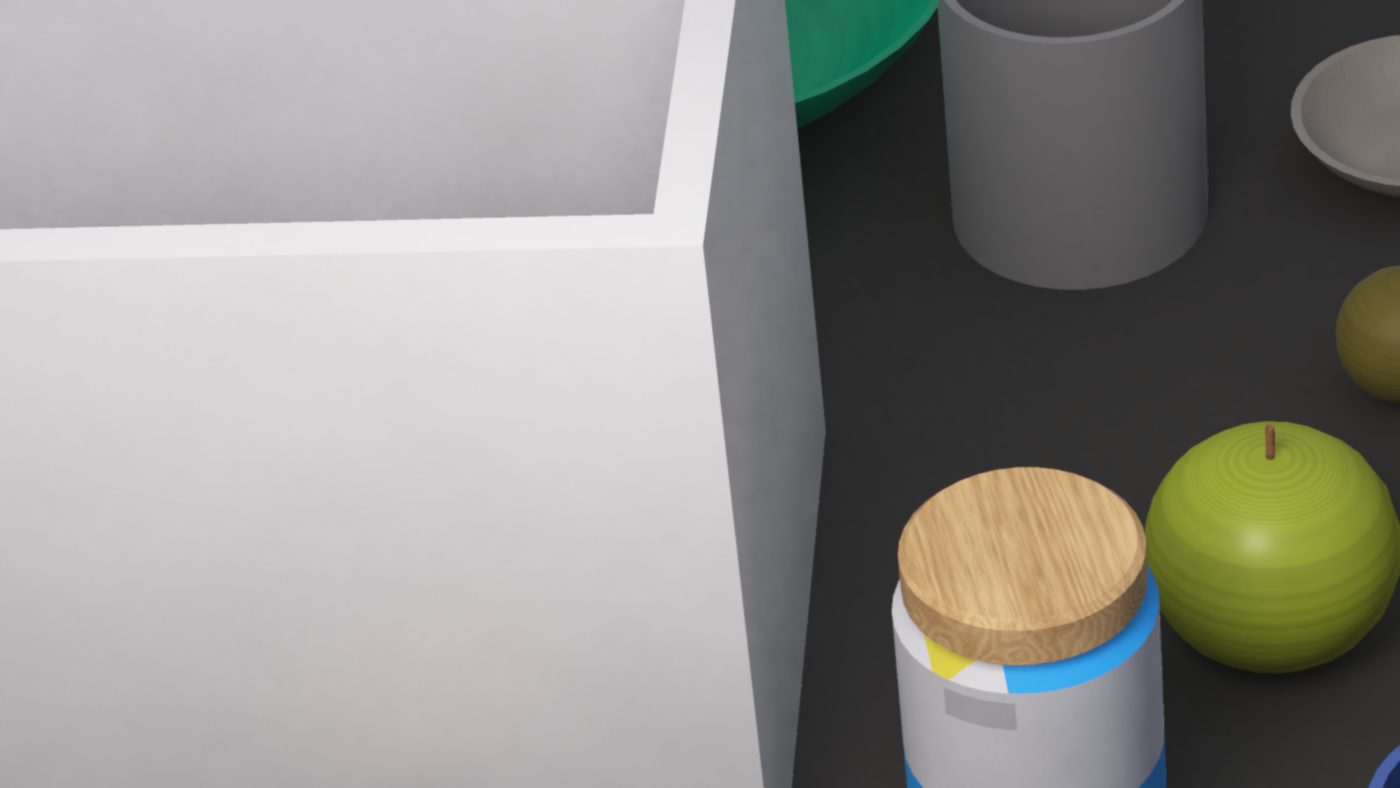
**Question:** Depth reading at the spot at pixel (1393, 163)?
**Answer:** The camera is 1.45 meters from the spot at pixel (1393, 163).

**Question:** What depth does the camera see the spot at pixel (98, 684) at?
**Answer:** The depth is 1.19 meters.

**Question:** Say whether the spot at pixel (522, 169) is located less than 2 meters from the camera that shot this.
**Answer:** Yes

**Question:** Depth check: is the spot at pixel (359, 204) in front of the jar at (1028, 637) from the camera's point of view?
**Answer:** No

**Question:** How far does the spot at pixel (475, 697) lie from the point of view of this shot?
**Answer:** Somewhere near 1.19 meters.

